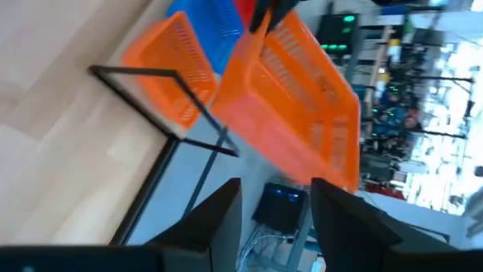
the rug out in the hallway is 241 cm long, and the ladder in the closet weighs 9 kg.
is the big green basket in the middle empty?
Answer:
the big basket in the middle is orange, not green.
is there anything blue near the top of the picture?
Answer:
yes, there is
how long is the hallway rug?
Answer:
the hallway rug is 241 cm long.
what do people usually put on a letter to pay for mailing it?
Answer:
a postage stamp
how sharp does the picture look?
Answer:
it's pretty soft and blurry, especially in the cluttered background.
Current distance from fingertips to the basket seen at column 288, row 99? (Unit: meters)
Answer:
0.232
